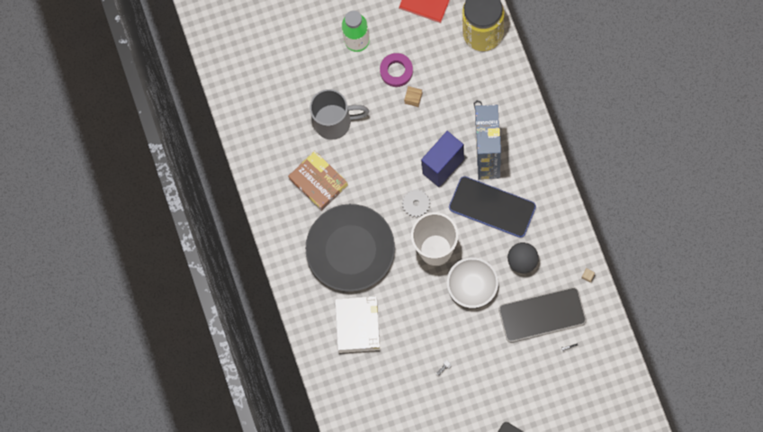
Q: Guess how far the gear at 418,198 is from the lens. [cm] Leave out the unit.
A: 368
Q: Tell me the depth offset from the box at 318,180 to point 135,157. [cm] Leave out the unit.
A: 75
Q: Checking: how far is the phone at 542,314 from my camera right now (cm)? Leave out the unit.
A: 362
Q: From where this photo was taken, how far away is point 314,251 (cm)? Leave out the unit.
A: 366
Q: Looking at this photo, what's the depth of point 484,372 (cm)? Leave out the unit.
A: 361
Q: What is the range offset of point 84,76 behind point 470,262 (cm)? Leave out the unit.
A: 85
